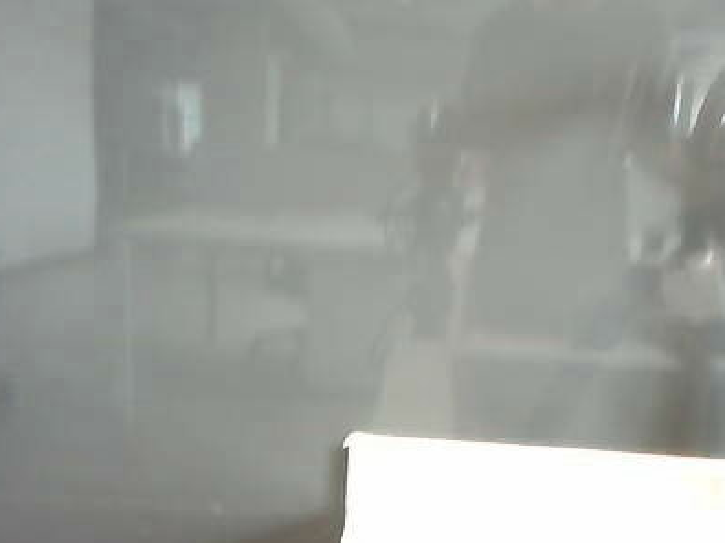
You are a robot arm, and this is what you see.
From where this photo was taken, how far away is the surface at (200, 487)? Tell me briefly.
About 25.4 in from the camera.

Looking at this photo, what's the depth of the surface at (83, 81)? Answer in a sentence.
Its depth is about 24.2 in.

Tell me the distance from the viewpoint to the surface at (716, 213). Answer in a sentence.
It's about 23.5 in away.

